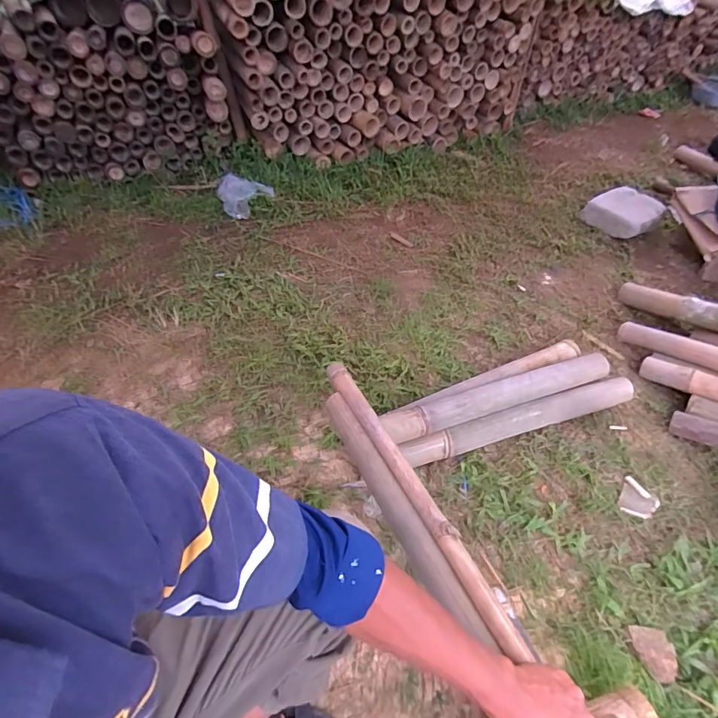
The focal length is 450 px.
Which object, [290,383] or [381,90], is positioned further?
[381,90]

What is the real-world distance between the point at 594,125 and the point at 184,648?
2.595 meters

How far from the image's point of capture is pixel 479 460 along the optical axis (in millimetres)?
999

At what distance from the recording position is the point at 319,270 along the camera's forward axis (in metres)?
1.431

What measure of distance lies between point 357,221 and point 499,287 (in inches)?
21.50

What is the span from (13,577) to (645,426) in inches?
47.59

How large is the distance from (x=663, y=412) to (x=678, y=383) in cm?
8.6

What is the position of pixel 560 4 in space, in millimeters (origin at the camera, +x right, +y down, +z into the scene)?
(854, -1502, 1922)

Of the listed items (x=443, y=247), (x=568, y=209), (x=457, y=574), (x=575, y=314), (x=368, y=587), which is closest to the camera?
(x=368, y=587)

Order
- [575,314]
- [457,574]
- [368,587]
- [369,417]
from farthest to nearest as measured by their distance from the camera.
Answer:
[575,314] > [369,417] > [457,574] > [368,587]

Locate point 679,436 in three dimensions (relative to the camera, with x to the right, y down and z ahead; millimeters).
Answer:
(738, 180, 1044)

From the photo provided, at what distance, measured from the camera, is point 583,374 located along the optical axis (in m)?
1.087

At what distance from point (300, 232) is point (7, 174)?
1.048 metres

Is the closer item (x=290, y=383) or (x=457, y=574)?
(x=457, y=574)

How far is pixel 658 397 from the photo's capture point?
1124 mm

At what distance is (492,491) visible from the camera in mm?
940

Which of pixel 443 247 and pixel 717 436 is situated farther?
pixel 443 247

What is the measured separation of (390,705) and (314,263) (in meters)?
1.141

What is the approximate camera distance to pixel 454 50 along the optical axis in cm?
184.5

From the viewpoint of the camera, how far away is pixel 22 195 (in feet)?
5.028

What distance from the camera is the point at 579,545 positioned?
35.24 inches

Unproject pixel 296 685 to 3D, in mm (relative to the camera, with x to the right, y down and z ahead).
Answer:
(-67, 354, 492)

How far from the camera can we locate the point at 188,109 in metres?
1.682
